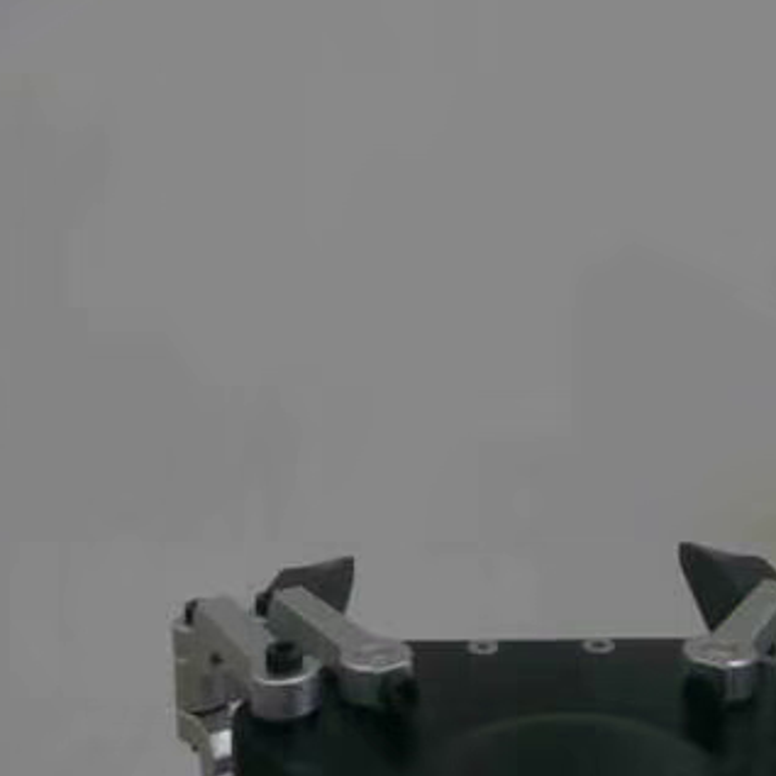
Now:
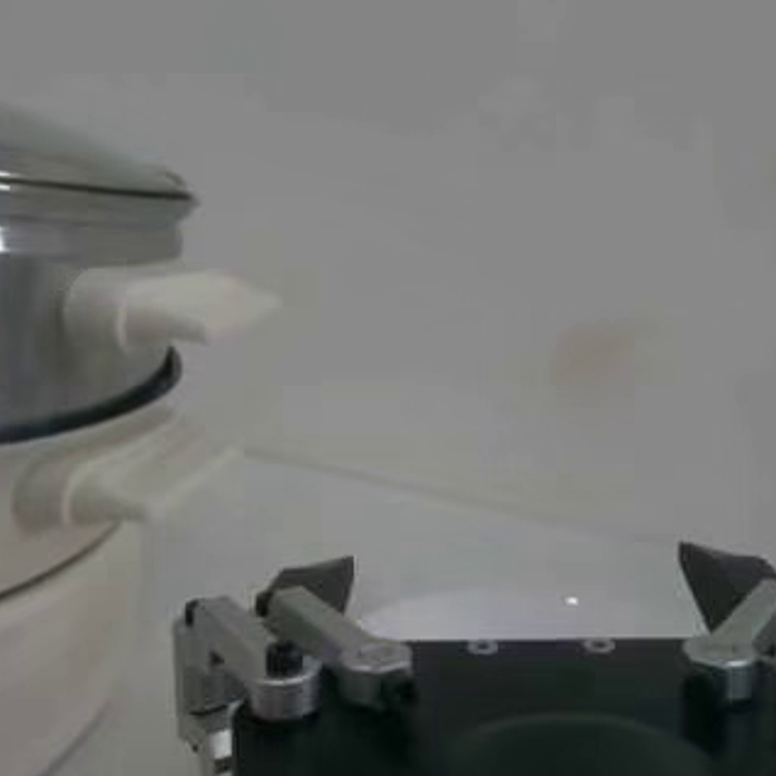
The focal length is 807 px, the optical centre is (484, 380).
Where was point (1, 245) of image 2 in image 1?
out of view
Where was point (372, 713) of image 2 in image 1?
on the gripper
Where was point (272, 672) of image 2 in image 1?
on the gripper
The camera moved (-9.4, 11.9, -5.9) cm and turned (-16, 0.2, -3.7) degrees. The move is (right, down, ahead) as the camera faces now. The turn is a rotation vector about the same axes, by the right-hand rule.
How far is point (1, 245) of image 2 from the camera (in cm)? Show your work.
Match in image 1: out of view, so can't triangulate
Depth ≈ 22.5 cm
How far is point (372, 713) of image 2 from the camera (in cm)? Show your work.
Match in image 1: it moves with the camera, so can't triangulate
Depth ≈ 14.7 cm
